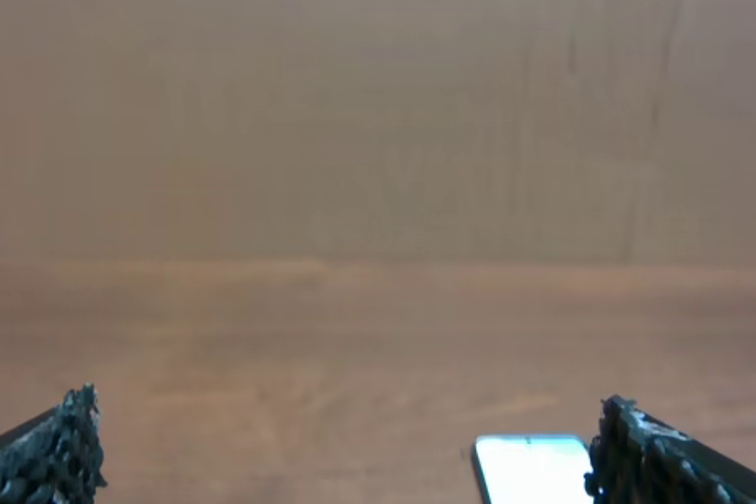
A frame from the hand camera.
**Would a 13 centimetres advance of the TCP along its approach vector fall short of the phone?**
yep

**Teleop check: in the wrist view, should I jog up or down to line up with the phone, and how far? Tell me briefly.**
Around 20.5 centimetres down, I think.

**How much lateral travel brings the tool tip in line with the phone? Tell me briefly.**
11.4 centimetres right, more or less.

